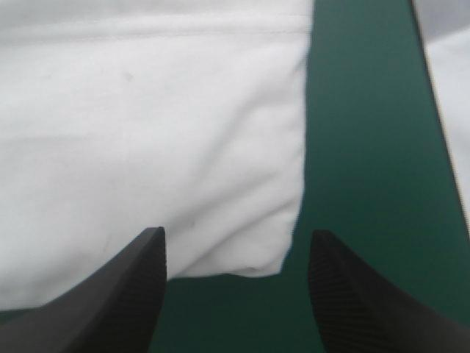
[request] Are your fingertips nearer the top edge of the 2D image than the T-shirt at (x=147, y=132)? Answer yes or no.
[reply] No
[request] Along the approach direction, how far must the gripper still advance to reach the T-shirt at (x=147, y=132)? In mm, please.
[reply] 83
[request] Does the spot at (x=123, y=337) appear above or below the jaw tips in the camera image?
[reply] Below
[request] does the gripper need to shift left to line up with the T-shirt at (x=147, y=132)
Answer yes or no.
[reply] Yes
